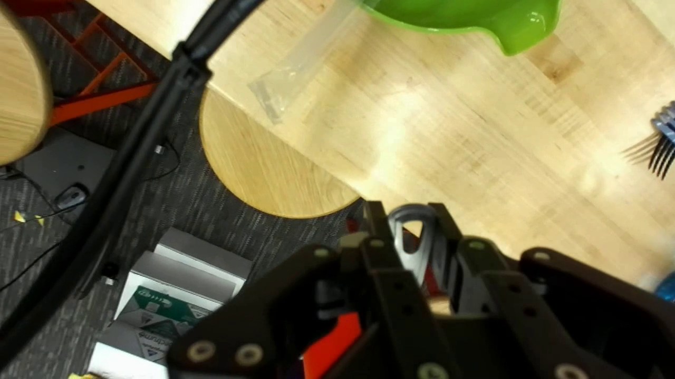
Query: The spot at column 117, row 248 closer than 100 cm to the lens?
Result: no
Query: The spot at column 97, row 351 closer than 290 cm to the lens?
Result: yes
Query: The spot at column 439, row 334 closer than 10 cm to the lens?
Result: yes
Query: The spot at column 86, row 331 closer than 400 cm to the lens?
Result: yes
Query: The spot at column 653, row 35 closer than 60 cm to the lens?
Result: yes
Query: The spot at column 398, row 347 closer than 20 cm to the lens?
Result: yes
